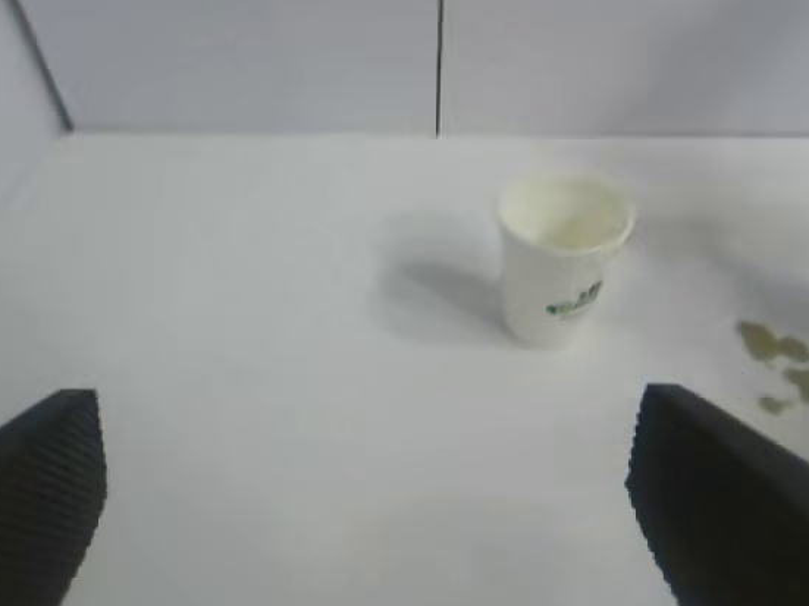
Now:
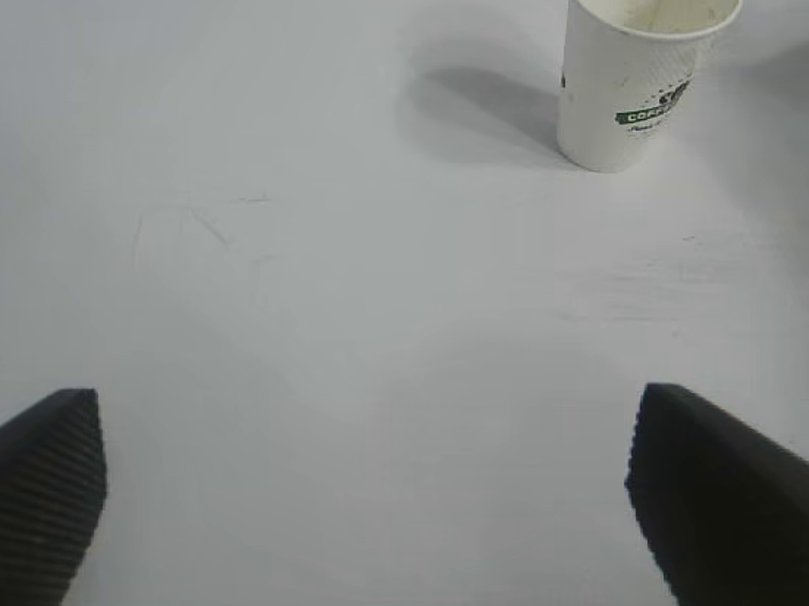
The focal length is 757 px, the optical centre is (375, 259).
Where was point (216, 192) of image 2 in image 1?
[222, 373]
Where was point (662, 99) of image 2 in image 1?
[582, 294]
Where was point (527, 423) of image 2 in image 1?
[484, 571]
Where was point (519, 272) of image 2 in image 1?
[475, 438]
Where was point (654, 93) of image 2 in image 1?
[574, 290]
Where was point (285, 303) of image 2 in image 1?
[278, 468]
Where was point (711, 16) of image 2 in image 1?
[613, 231]
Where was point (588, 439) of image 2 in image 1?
[535, 584]
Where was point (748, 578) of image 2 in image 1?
on the gripper
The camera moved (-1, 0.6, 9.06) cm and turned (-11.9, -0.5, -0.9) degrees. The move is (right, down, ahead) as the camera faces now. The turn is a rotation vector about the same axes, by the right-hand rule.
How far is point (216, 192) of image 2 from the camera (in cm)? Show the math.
In image 1: (222, 373)
Lens distortion: small
With the camera's turn undone = (222, 373) rotated by (11.9, 0.5, 0.9) degrees = (230, 212)
Parallax in y = 212 - 192 = 20 px
Pixels from centre = 212 - 259 = -47 px
Depth = (focal length * move down - pixels from centre * move ahead) / parallax = (757 * 0.6 - (-47) * 9.06) / 20 = (454.2 - (-425.82)) / 20 = 880.02 / 20 = 44.0 cm
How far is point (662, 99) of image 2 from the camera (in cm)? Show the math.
In image 1: (582, 294)
Lens distortion: small
With the camera's turn undone = (582, 294) rotated by (11.9, 0.5, 0.9) degrees = (592, 139)
Parallax in x = 592 - 662 = -70 px
Pixels from centre = 592 - 375 = 217 px
Depth = (focal length * move right - pixels from centre * move ahead) / parallax = (757 * (-1) - 217 * 9.06) / (-70) = (-757 - 1966.02) / (-70) = -2723.02 / (-70) = 38.9 cm
